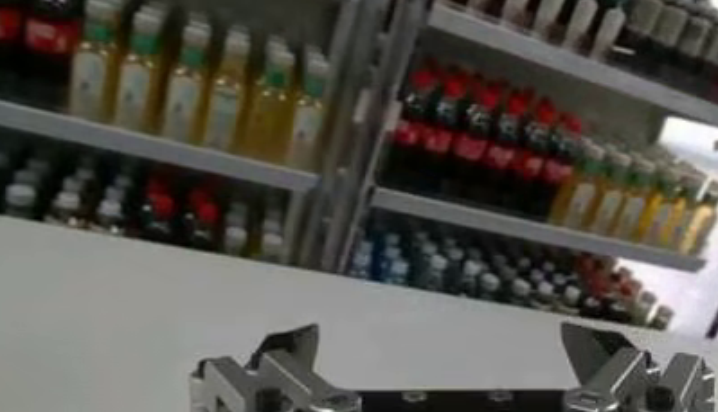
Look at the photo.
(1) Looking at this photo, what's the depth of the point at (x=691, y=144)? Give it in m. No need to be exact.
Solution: ~1.9 metres
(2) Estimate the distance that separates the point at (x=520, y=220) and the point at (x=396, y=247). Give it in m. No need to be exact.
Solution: ~0.3 metres
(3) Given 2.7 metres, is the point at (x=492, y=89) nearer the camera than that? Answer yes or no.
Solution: yes
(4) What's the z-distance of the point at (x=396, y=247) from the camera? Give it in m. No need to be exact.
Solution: ~1.3 metres
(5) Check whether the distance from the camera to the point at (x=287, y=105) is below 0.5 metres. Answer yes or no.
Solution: no
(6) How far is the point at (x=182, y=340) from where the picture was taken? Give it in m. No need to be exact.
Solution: ~0.4 metres
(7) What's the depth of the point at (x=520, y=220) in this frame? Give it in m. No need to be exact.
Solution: ~1.2 metres
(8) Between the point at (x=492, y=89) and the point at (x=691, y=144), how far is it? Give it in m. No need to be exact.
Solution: ~1.0 metres
